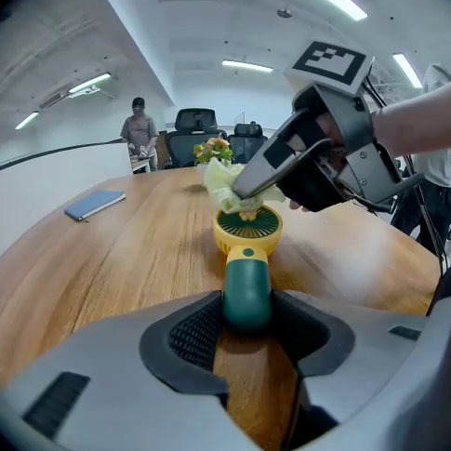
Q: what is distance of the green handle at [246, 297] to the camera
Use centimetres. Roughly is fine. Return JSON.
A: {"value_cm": 9}
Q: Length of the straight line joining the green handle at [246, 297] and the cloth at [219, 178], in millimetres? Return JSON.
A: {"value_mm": 129}
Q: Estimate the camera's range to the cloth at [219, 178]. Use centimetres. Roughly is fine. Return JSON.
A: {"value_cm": 16}
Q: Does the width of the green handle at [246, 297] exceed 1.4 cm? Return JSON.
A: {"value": true}
